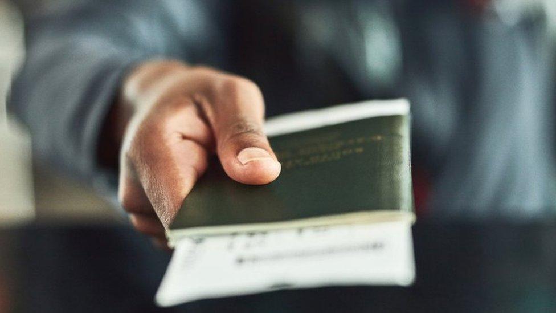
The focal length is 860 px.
Can you tell how far the dark green passport cover at (314,179) is from the camera? Answer in a sentence. The dark green passport cover at (314,179) appears at a camera distance of 13.0 inches.
How far off is the white paper document at (287,262) from whoever took this picture? Answer in a sentence. From where the picture was taken, the white paper document at (287,262) is about 11.7 inches away.
